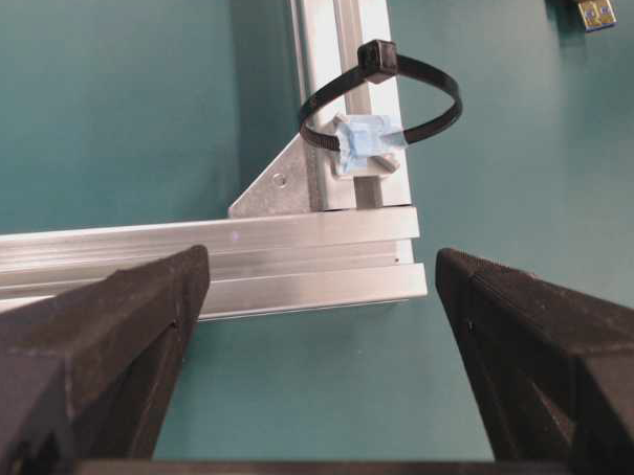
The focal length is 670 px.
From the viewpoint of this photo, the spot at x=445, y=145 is 250 millimeters away.
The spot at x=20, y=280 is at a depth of 186 millimeters.
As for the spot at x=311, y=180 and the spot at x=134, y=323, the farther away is the spot at x=311, y=180.
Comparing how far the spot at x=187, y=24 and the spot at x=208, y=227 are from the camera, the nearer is the spot at x=208, y=227.
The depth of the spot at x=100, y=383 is 104 millimeters.
